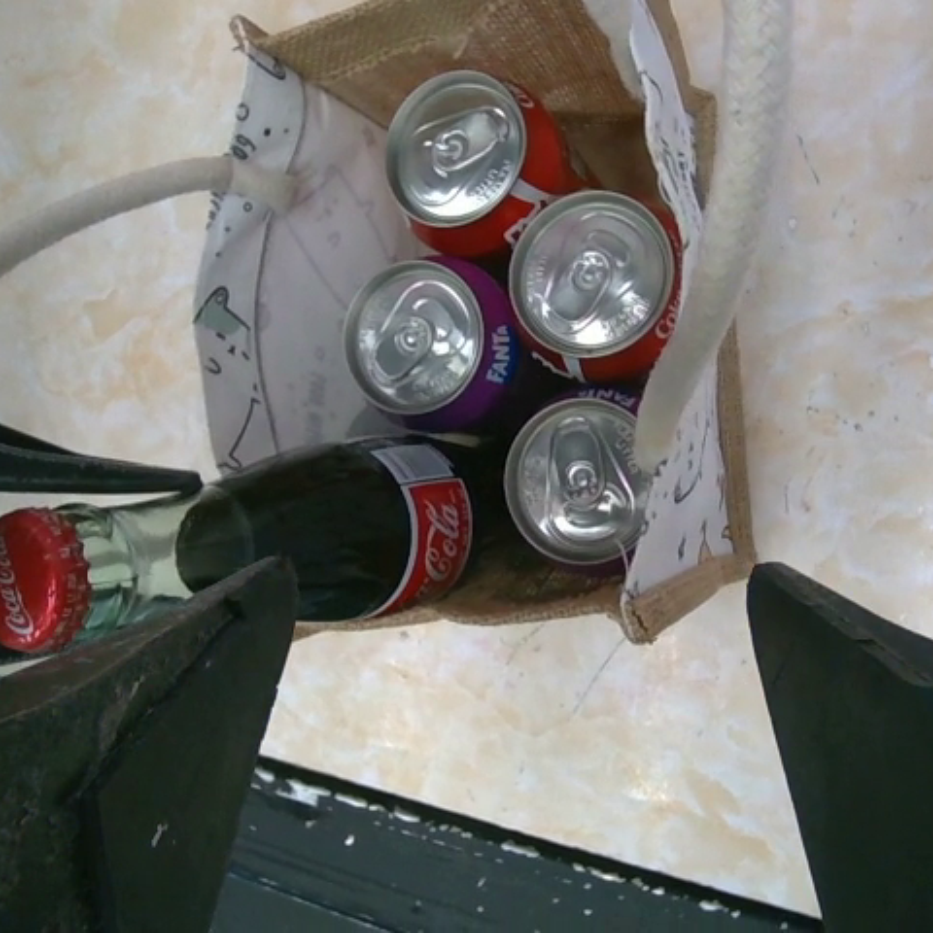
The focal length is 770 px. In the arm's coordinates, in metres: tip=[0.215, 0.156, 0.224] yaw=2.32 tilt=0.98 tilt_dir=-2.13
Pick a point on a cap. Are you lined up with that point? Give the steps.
Cap: pixel (30, 568)
Spot straight below the gripper: (638, 553)
Gap right in the image ≈ -0.086 m
Gap up in the image ≈ 0.000 m
Image right, in the arm's axes = (cos(yaw), sin(yaw)) = (cos(2.32), sin(2.32)) = (-0.681, 0.732)
Image up, in the arm's axes = (-sin(yaw), cos(yaw)) = (-0.732, -0.681)
Move = gap right × image right + gap up × image up = -0.086 × (-0.681, 0.732) + 0.000 × (-0.732, -0.681) = (0.059, -0.063) m
New position = tip + move = (0.215, 0.156) + (0.059, -0.063) = (0.274, 0.093) m
Length of the move = √(0.059² + (-0.063)²) = 0.086 m
Lined up (within 0.02 m)? 0.086 ≥ 0.02, so no
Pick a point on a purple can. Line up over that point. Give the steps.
Purple can: pixel (574, 484)
Spot straight below the gripper: (638, 553)
Gap right in the image ≈ -0.021 m
Gap up in the image ≈ 0.022 m
Image right, in the arm's axes = (cos(yaw), sin(yaw)) = (cos(2.32), sin(2.32)) = (-0.681, 0.732)
Image up, in the arm's axes = (-sin(yaw), cos(yaw)) = (-0.732, -0.681)
Move = gap right × image right + gap up × image up = -0.021 × (-0.681, 0.732) + 0.022 × (-0.732, -0.681) = (-0.002, -0.030) m
New position = tip + move = (0.215, 0.156) + (-0.002, -0.030) = (0.213, 0.126) m
Length of the move = √((-0.002)² + (-0.030)²) = 0.030 m
Lined up already (within 0.02 m)? 0.030 ≥ 0.02, so no
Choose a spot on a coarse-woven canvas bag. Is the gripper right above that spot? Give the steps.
Coarse-woven canvas bag: pixel (329, 82)
Spot straight below the gripper: (638, 553)
Gap right in the image ≈ -0.106 m
Gap up in the image ≈ 0.164 m
Image right, in the arm's axes = (cos(yaw), sin(yaw)) = (cos(2.32), sin(2.32)) = (-0.681, 0.732)
Image up, in the arm's axes = (-sin(yaw), cos(yaw)) = (-0.732, -0.681)
Move = gap right × image right + gap up × image up = -0.106 × (-0.681, 0.732) + 0.164 × (-0.732, -0.681) = (-0.048, -0.189) m
New position = tip + move = (0.215, 0.156) + (-0.048, -0.189) = (0.167, -0.033) m
Length of the move = √((-0.048)² + (-0.189)²) = 0.195 m
Lined up (within 0.02 m)? 0.195 ≥ 0.02, so no
